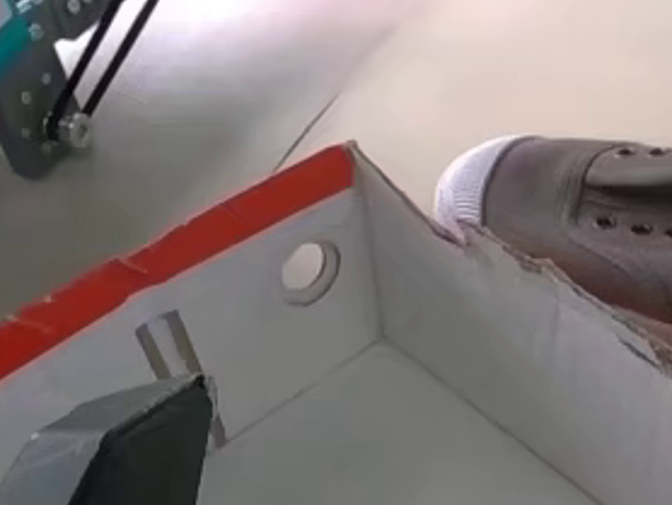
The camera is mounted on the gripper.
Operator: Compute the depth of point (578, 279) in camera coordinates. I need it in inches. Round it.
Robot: 11
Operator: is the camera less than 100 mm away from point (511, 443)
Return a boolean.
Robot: false
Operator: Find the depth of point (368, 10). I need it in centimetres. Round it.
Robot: 48
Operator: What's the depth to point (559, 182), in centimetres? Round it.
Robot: 32
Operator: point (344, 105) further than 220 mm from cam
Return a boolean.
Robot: true
